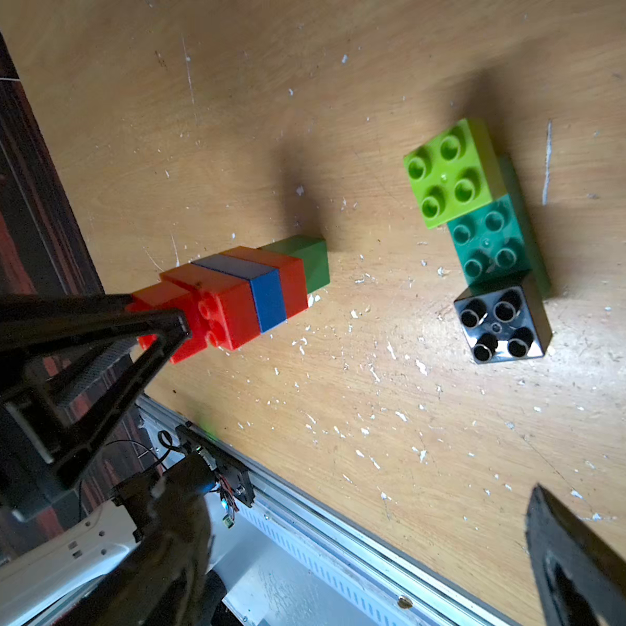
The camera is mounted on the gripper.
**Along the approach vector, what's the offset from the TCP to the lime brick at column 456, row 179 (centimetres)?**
~8.5 cm

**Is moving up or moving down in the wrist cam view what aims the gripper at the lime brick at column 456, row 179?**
up

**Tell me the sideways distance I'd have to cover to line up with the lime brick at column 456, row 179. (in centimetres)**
3.7 cm to the right

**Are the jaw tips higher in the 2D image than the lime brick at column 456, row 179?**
no

